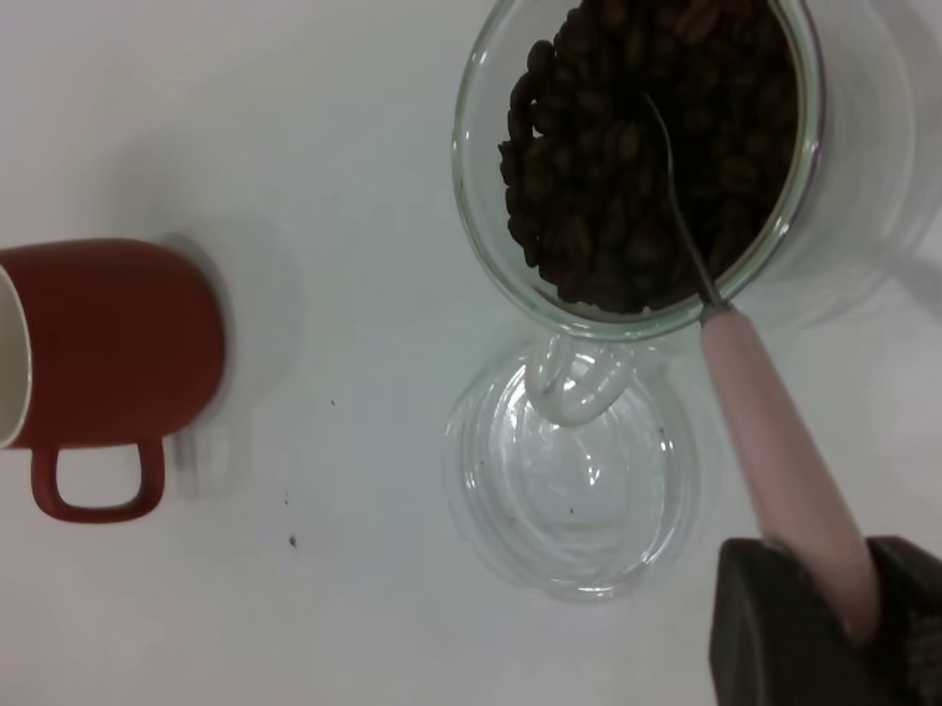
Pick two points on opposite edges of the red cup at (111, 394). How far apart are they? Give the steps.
Real size ≈ 12.4 cm
Edges: (111, 240), (111, 521)
Size in the image = 521 − 240 = 281 px
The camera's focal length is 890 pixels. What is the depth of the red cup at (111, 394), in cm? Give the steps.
Depth = focal length × real size ÷ size in the image = 890 × 12.4 ÷ 281 = 39.3 cm
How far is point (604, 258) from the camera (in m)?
0.20
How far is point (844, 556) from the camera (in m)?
0.12
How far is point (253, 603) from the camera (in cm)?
40.8
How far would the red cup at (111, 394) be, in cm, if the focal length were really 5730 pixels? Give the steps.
Depth = focal length × real size ÷ size in the image = 5730 × 12.4 ÷ 281 = 252.9 cm
